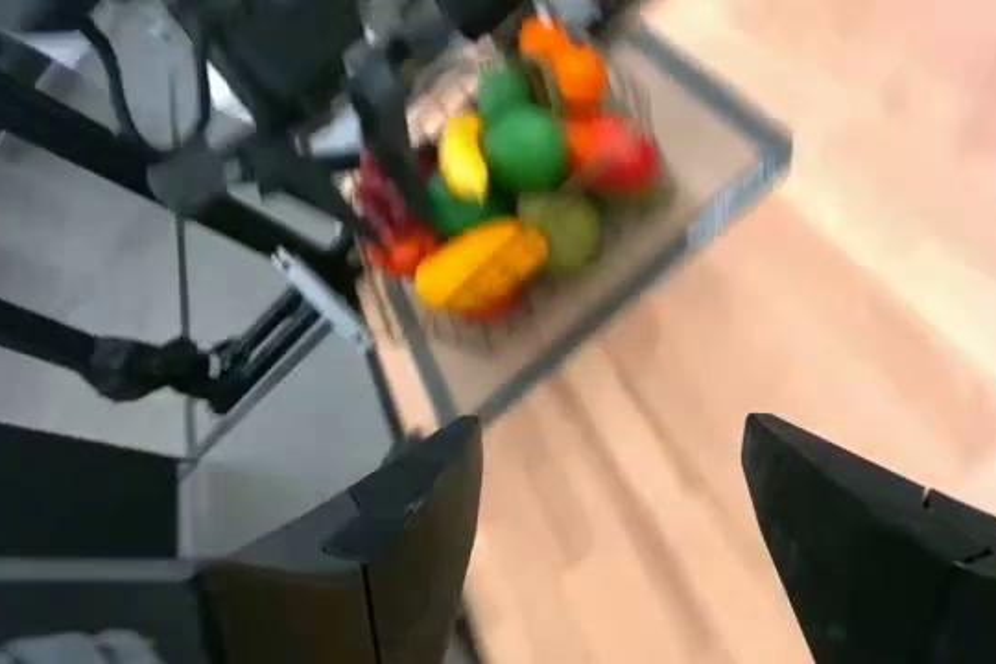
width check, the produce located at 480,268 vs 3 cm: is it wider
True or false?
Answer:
True
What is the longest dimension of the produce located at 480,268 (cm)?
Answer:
I'd put the produce located at 480,268 at 11.7 cm.
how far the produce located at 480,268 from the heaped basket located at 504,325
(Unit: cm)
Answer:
About 12.3 cm apart.
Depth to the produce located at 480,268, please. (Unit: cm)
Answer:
Estimated at 48.8 cm.
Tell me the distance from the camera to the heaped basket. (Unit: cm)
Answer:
Somewhere near 60.2 cm.
